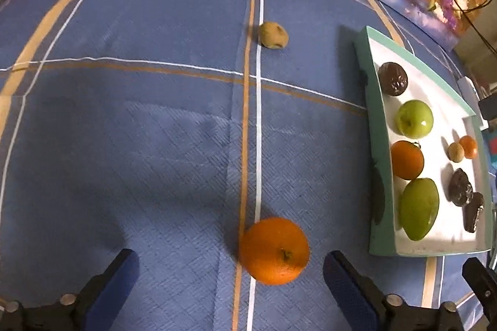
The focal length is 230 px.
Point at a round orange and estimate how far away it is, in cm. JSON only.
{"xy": [273, 251], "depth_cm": 11.0}
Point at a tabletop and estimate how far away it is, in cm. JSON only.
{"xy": [136, 131], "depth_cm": 13.8}
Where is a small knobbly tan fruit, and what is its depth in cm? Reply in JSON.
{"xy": [273, 35], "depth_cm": 15.3}
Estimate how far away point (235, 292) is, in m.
0.13
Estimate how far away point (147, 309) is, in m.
0.12
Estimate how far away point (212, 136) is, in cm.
14.6
